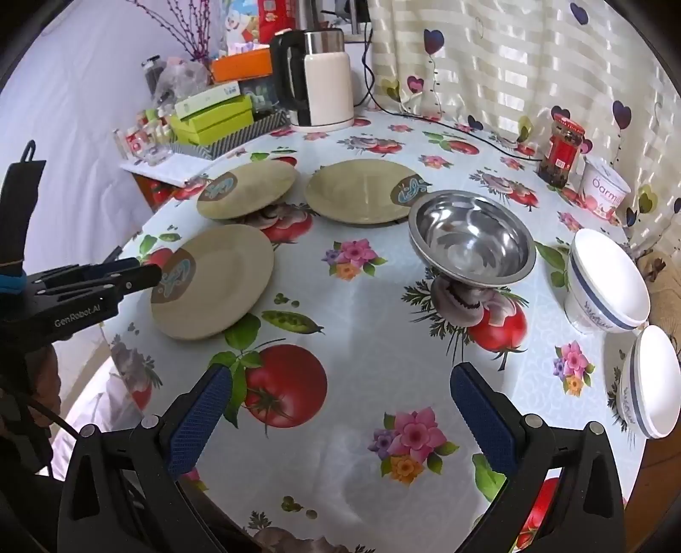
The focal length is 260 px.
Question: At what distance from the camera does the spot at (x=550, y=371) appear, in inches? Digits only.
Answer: 6.5

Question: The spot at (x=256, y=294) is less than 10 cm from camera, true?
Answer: nope

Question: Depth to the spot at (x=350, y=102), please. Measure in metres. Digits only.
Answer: 0.458

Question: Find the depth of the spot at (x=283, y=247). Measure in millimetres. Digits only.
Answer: 272

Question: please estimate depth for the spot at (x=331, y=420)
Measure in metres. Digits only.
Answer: 0.168

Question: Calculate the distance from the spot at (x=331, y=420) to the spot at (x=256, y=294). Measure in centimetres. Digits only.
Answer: 12.4

